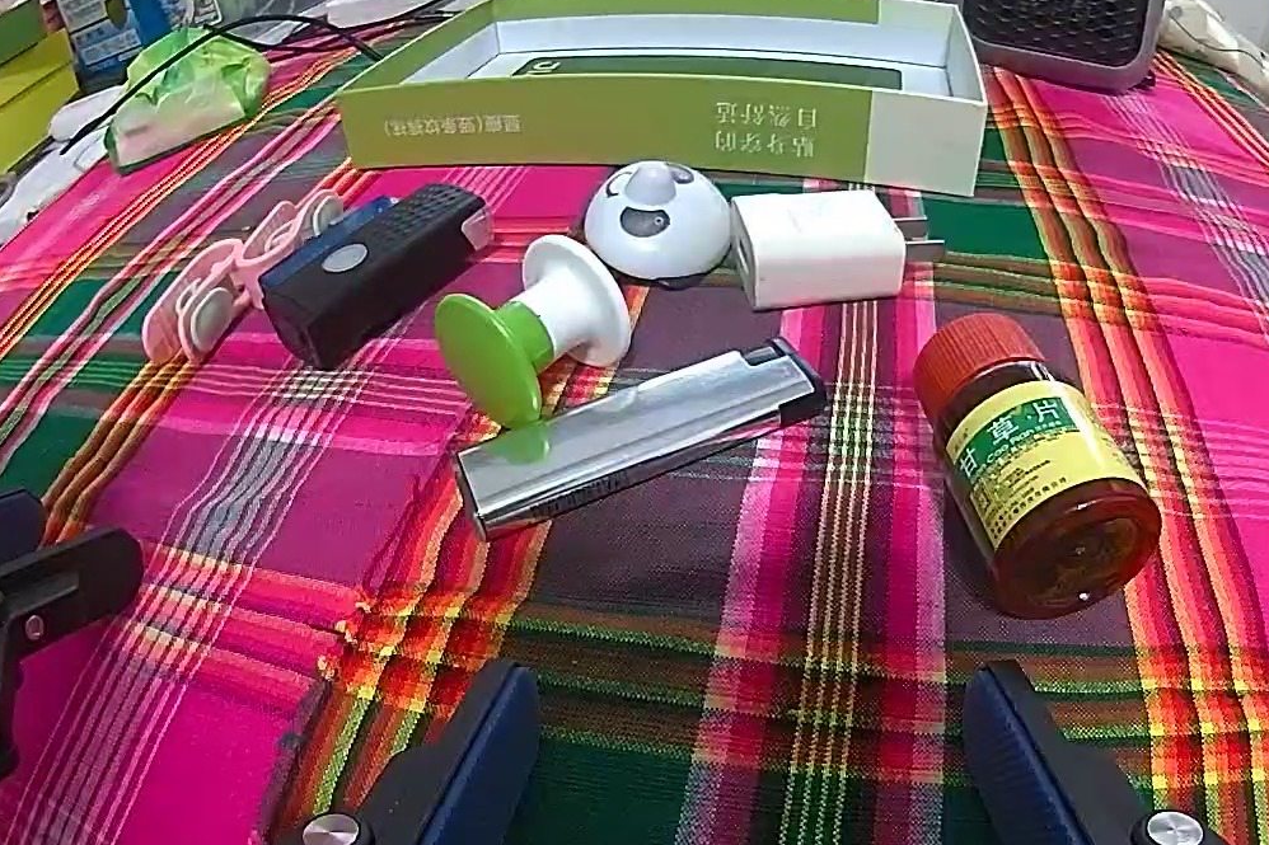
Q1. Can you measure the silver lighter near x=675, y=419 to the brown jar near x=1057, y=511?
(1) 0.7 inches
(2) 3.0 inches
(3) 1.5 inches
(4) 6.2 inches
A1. (2) 3.0 inches

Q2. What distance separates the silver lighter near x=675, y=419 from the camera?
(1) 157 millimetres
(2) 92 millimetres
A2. (1) 157 millimetres

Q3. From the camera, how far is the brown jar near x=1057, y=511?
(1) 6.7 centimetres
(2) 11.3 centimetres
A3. (2) 11.3 centimetres

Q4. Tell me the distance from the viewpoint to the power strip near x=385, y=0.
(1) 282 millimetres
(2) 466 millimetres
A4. (2) 466 millimetres

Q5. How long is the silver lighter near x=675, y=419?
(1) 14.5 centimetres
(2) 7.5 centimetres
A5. (2) 7.5 centimetres

